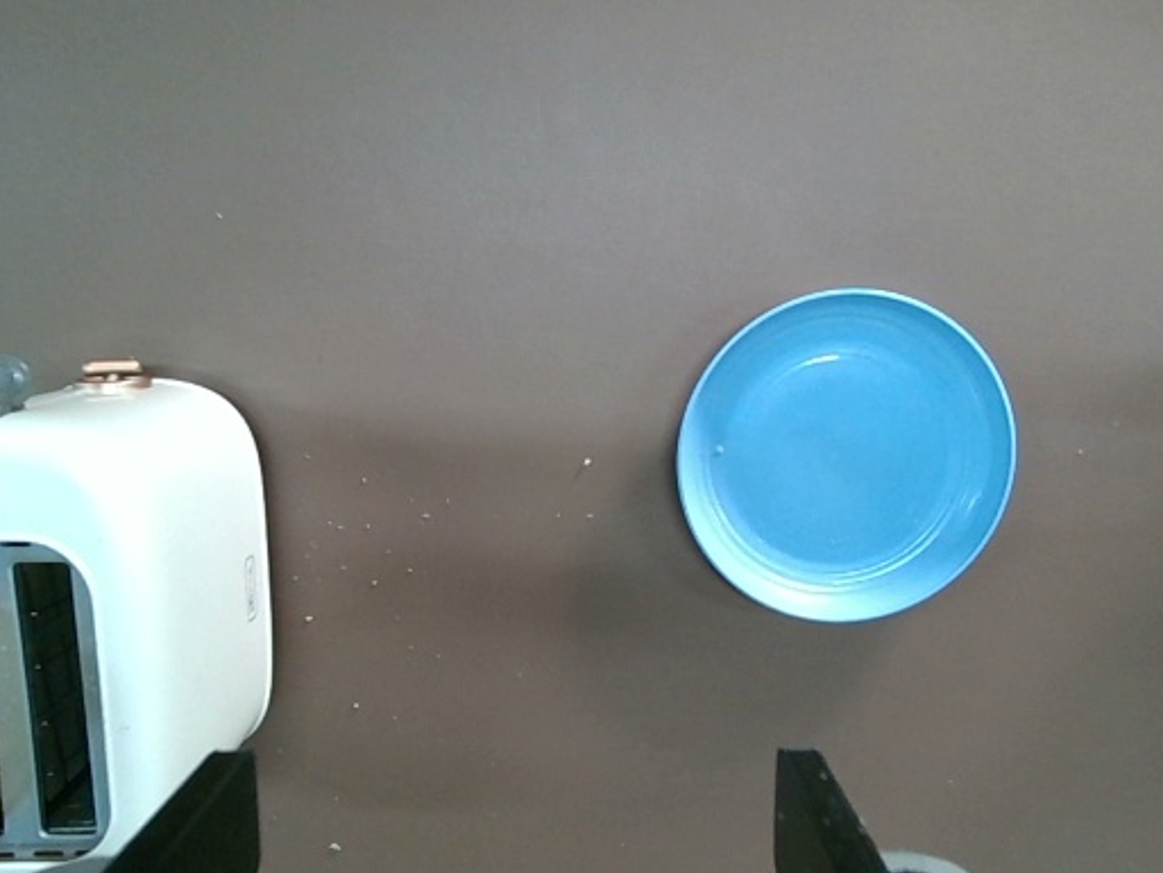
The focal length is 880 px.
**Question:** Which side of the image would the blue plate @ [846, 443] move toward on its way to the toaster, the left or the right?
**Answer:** left

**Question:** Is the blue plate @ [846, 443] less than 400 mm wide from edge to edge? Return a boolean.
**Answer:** true

